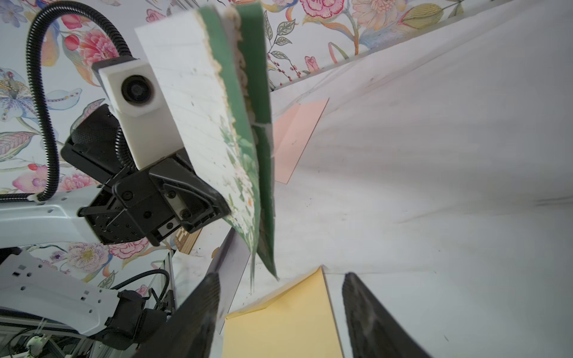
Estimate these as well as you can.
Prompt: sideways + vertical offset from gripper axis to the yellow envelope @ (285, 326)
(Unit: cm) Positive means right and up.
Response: [+0.6, -21.2]

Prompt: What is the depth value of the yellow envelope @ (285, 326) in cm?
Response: 27.5

